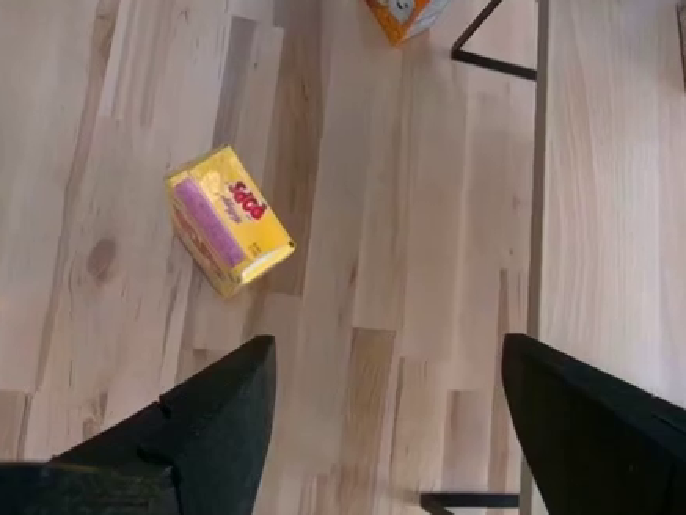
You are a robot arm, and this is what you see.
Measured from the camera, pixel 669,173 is 34.0cm away.
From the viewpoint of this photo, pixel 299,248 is 41.8cm away.
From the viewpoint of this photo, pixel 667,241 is 33.1cm away.
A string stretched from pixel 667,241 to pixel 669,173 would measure 4.7cm.
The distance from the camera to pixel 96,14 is 40.6cm.
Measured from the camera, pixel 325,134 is 44.1cm away.
